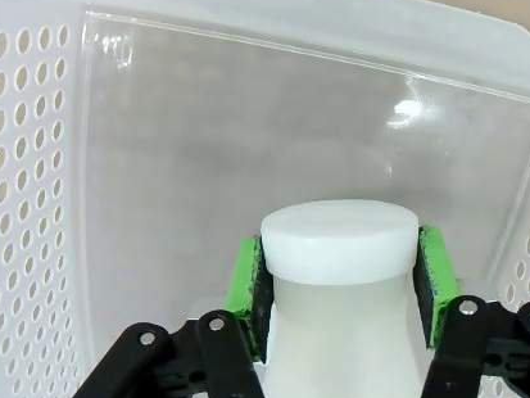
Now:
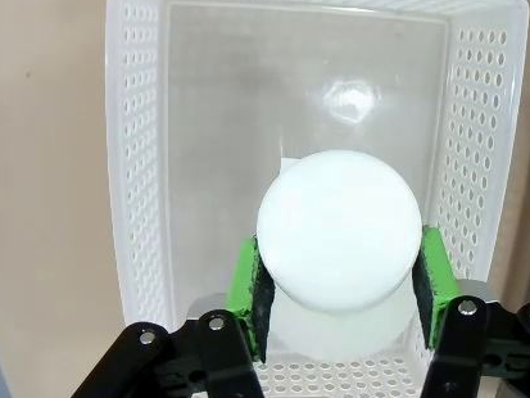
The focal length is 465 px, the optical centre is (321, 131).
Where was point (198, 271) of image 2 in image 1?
hidden
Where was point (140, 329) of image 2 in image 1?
on the gripper
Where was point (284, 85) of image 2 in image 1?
[263, 174]
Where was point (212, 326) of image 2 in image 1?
on the gripper
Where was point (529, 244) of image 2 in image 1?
out of view
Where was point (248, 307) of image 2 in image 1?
on the gripper
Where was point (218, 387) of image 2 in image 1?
on the gripper
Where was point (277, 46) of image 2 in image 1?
[259, 111]
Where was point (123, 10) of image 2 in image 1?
out of view
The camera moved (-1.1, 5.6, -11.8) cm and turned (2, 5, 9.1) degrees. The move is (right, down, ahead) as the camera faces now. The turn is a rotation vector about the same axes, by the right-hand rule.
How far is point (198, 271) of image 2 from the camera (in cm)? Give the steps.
Same point in image 1: hidden, so can't triangulate
Estimated depth ≈ 31.0 cm
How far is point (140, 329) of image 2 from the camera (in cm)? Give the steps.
Same point in image 1: it moves with the camera, so can't triangulate
Estimated depth ≈ 9.8 cm
